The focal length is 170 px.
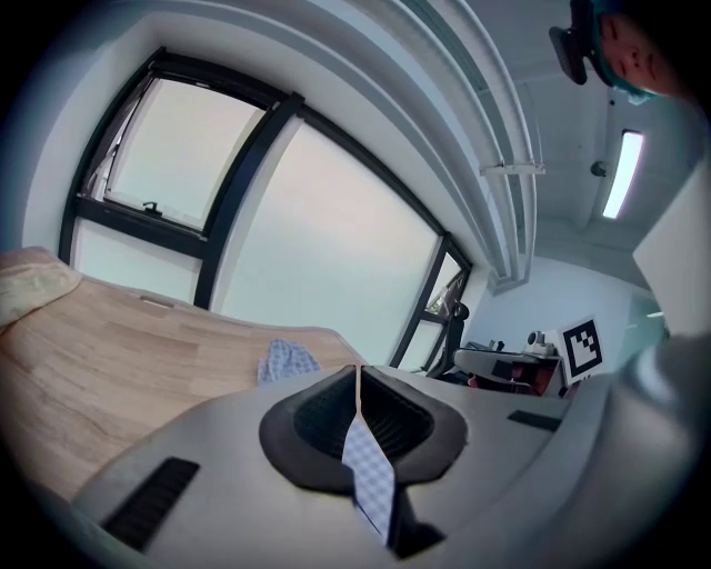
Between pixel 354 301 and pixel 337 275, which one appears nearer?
pixel 337 275

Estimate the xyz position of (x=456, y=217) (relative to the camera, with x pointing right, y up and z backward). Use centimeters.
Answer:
(86.7, 58.6, -128.7)

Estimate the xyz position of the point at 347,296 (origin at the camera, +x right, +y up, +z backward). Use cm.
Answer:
(-7.0, -8.8, -120.6)

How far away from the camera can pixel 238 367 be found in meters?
0.304

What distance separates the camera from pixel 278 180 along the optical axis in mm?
758

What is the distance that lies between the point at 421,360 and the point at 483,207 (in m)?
2.082

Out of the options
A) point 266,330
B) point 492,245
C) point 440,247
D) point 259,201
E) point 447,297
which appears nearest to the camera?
point 266,330

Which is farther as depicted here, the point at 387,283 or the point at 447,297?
the point at 447,297

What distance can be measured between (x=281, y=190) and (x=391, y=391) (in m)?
0.993

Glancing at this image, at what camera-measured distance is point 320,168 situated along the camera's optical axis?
0.856 metres

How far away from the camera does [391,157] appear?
0.905 meters

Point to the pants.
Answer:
(287, 358)

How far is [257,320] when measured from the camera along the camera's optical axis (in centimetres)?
88.5

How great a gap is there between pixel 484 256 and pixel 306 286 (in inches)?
81.08

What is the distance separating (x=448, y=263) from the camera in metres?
2.064

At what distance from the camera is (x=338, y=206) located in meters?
0.989

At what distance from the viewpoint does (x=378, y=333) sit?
151.1 cm

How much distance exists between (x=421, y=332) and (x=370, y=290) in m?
1.112
